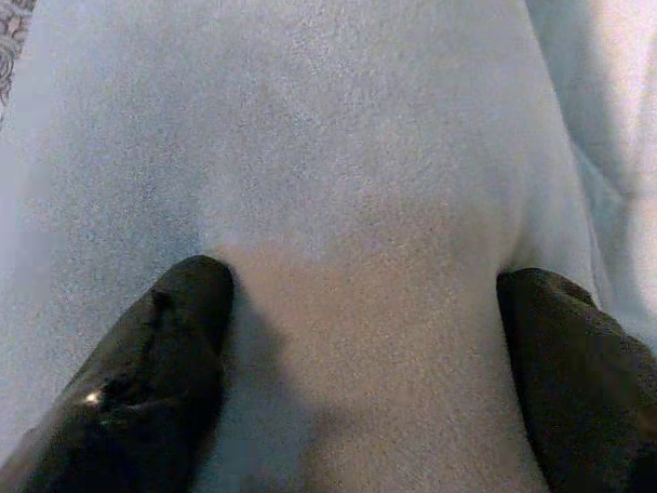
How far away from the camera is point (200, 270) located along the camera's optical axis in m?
0.09

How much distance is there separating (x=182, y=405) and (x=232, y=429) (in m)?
0.02

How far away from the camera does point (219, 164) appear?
95 millimetres

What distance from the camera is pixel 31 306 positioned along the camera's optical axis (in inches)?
3.85

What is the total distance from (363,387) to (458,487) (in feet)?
0.07

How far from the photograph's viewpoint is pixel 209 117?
97 mm

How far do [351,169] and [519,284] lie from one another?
3.9cm

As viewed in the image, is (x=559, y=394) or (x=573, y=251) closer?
(x=559, y=394)

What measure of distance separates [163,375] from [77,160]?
6.5cm

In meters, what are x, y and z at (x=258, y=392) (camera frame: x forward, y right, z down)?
(0.083, -0.013, 0.028)

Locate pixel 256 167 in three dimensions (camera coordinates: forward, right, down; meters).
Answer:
(0.092, -0.015, -0.017)

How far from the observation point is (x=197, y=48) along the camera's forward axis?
3.92 inches

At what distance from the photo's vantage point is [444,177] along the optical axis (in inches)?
3.27

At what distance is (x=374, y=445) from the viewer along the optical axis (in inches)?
3.04

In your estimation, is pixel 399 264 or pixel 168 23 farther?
pixel 168 23

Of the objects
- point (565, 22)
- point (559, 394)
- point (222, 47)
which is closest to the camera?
point (559, 394)

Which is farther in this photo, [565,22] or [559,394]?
[565,22]

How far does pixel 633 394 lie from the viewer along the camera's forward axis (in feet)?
0.20

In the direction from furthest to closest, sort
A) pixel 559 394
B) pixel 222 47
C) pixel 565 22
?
pixel 565 22, pixel 222 47, pixel 559 394

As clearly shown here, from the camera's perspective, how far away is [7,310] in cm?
9.9

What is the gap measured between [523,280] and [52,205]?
0.10m

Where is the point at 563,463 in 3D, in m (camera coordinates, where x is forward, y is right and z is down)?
(0.071, 0.038, 0.035)

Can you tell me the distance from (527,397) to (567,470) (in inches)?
0.51
